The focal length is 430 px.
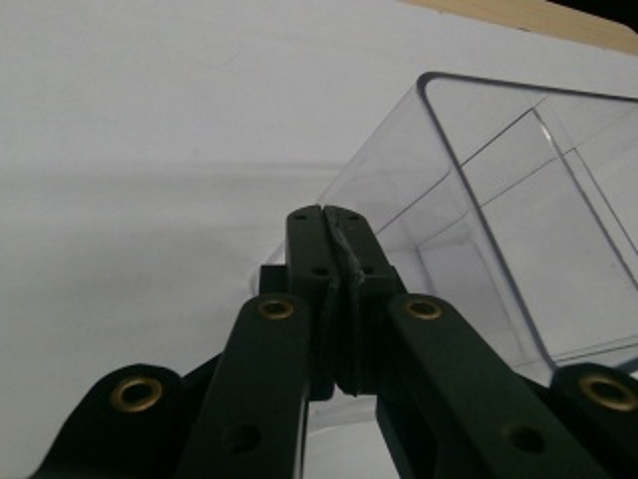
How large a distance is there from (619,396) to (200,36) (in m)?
0.211

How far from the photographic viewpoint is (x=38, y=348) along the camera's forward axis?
0.122 m

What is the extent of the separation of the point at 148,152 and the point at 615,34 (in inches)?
22.67

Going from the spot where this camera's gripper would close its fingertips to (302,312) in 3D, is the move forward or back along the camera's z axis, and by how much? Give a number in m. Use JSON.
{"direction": "back", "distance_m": 0.039}

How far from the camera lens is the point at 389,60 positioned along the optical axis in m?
0.264

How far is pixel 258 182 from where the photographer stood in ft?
0.598

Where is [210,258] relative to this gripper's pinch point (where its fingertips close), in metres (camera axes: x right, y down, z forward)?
(-0.044, 0.005, 0.046)

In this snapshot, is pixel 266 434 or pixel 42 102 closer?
pixel 266 434

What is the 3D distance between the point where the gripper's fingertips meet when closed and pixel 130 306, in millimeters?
73

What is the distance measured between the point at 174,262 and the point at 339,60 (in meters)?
0.155

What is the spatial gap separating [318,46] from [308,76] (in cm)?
2.7

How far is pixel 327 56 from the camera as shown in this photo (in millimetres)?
240

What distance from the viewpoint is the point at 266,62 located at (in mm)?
216

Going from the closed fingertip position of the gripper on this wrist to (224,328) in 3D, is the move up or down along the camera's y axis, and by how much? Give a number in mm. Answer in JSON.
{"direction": "down", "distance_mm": 29}

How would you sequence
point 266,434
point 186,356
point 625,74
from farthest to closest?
point 625,74, point 186,356, point 266,434

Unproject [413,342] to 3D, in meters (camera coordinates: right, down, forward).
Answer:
(0.014, 0.016, 0.067)

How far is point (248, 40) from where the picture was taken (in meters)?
0.218

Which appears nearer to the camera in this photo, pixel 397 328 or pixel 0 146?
pixel 397 328

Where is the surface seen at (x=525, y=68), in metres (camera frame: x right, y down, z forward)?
(0.156, -0.129, 0.336)

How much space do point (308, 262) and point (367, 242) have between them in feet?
0.050

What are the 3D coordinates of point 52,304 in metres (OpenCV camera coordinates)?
(-0.083, 0.020, 0.129)

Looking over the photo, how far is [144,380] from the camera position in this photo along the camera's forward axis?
0.198 ft

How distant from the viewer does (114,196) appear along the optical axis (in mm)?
152

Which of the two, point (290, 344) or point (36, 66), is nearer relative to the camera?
point (290, 344)

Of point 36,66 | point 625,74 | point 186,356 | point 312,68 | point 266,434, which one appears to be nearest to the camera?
point 266,434

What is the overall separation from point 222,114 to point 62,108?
0.063m

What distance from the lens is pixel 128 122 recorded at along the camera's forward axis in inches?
6.60
